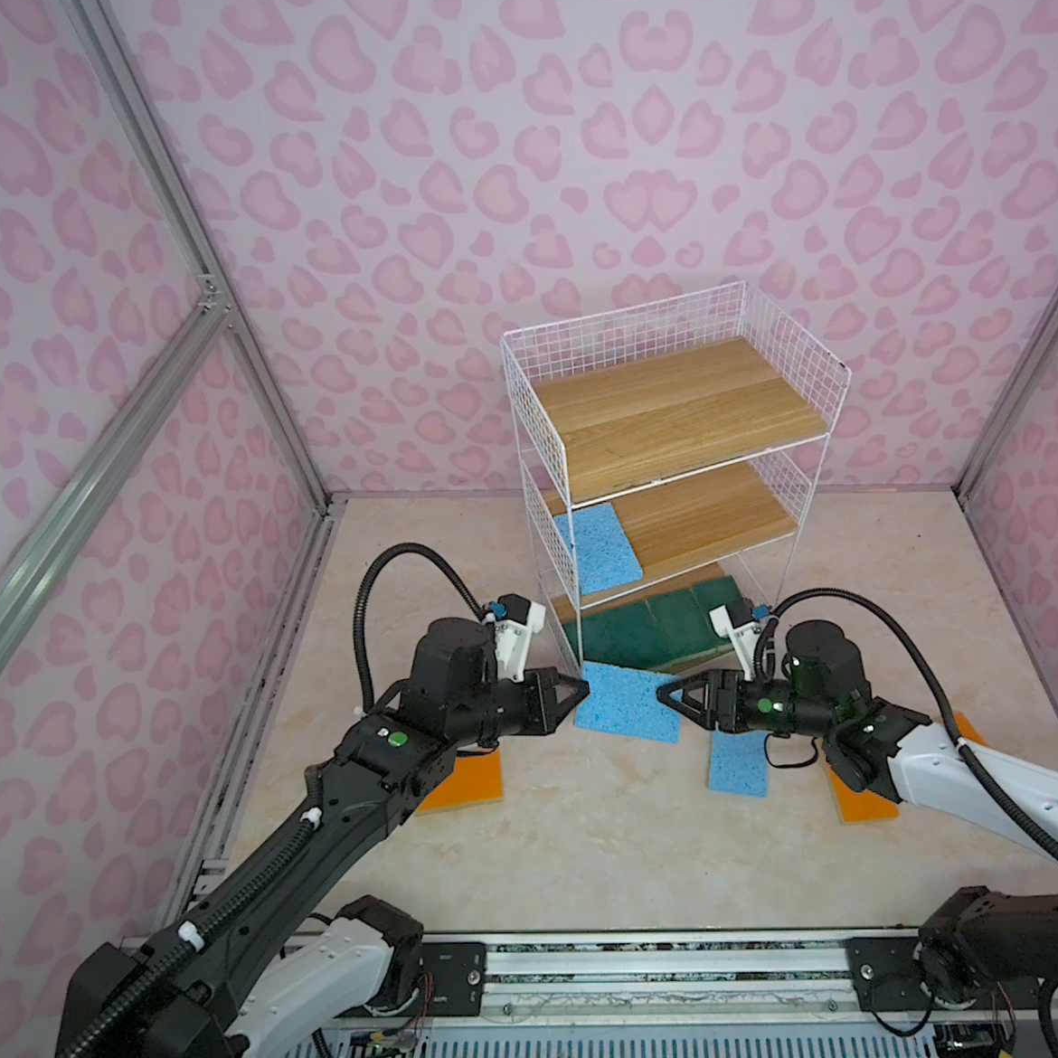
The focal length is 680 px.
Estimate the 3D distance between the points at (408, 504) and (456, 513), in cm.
9.4
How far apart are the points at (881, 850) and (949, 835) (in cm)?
9.0
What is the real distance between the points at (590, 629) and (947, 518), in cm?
68.6
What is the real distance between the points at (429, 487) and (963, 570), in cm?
94.4
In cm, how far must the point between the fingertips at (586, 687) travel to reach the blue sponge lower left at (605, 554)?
15.6
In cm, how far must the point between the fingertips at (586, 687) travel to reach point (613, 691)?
3.1
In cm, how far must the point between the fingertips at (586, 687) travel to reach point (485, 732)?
15.2
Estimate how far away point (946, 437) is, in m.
1.186
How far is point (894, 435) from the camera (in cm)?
117.8
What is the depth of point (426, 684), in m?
0.597
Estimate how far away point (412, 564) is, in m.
1.137
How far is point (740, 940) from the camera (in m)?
0.782
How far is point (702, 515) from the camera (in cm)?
85.8
